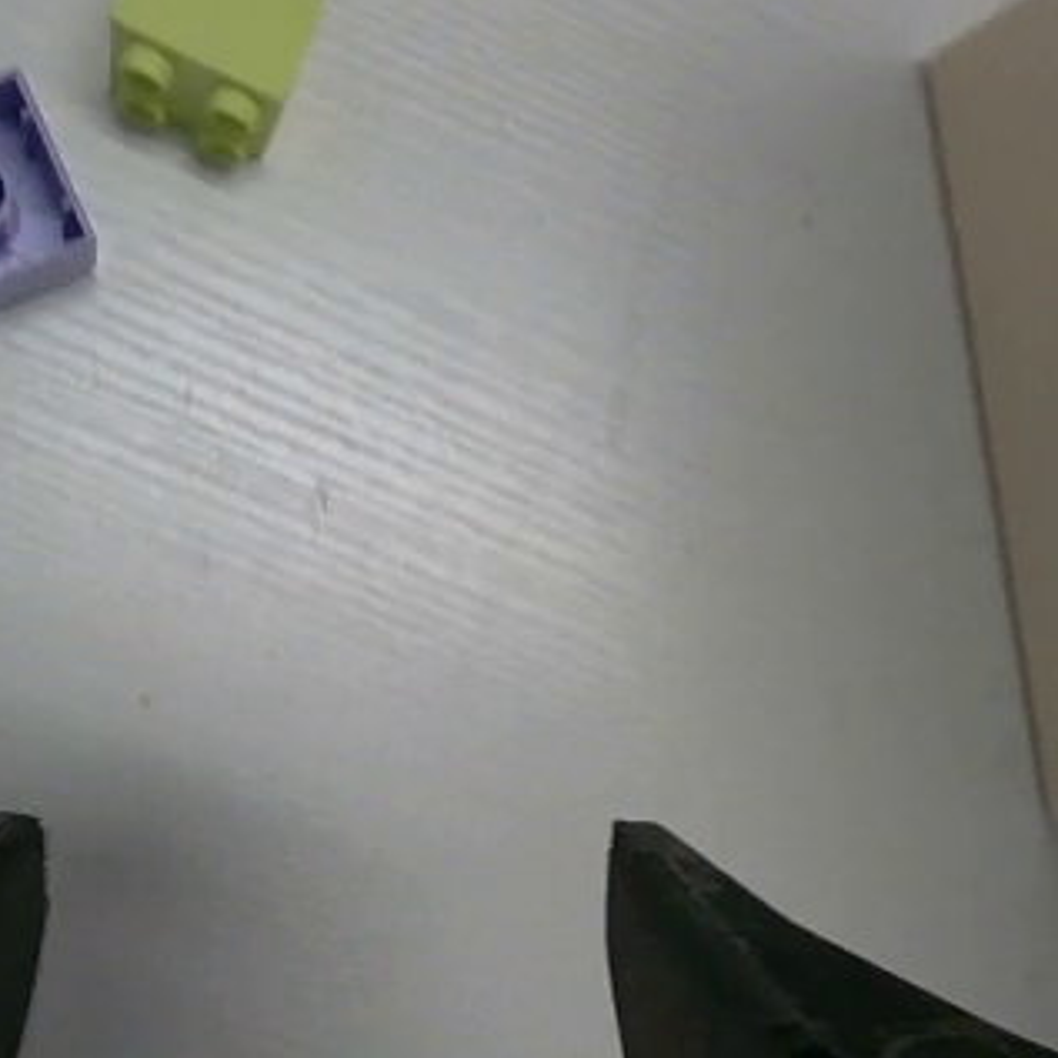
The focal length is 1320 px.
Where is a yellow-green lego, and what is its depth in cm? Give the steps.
Location: (208, 28)
Edge pixels: (115, 7), (293, 85)
Size in pixels = √((293 − 115)² + (85 − 7)²) = 194 px
Actual size ≈ 3.2 cm
Depth = focal length × actual size / size in pixels = 1320 × 3.2 / 194 = 21.8 cm
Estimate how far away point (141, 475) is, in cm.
25.3
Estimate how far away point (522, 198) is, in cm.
26.3
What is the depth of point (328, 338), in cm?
25.8
